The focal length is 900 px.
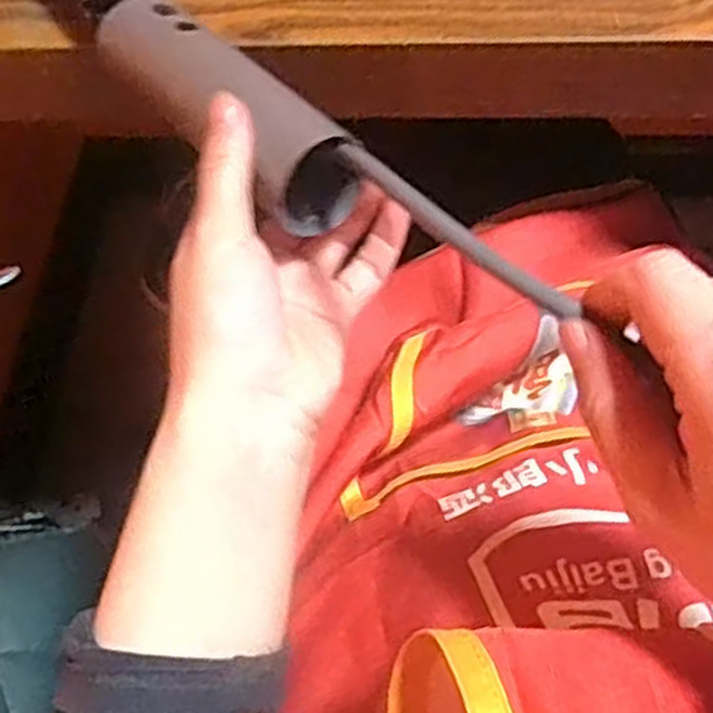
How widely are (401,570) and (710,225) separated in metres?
1.04

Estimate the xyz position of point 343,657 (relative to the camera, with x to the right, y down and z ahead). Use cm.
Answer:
(-0.5, 10.9, 31.6)

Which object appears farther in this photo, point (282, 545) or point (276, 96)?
point (276, 96)

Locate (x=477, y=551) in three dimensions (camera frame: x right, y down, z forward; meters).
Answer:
(0.044, 0.072, 0.323)

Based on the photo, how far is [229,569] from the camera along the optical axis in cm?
28.0

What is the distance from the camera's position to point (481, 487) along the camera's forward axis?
0.37 meters

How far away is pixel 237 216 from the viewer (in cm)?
30.2

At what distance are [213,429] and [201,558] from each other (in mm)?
41

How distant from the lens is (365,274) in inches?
13.76

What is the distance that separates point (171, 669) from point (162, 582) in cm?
2.6

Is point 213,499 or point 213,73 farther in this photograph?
point 213,73

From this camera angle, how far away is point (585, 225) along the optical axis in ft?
1.65

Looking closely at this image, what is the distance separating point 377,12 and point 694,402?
0.897ft

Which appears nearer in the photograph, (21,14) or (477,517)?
(477,517)

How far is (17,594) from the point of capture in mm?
509

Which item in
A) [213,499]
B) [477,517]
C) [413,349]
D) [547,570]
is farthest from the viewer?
[413,349]

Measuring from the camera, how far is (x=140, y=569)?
0.27m

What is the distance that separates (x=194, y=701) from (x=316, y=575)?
10.1 cm

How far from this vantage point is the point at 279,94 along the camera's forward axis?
0.33 m

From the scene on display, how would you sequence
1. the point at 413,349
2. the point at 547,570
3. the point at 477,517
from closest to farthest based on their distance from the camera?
the point at 547,570
the point at 477,517
the point at 413,349

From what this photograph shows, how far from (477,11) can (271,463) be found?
23.1cm

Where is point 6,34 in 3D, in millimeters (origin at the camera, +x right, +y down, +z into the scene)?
(-152, -139, 409)

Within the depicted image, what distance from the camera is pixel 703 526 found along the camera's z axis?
0.20m
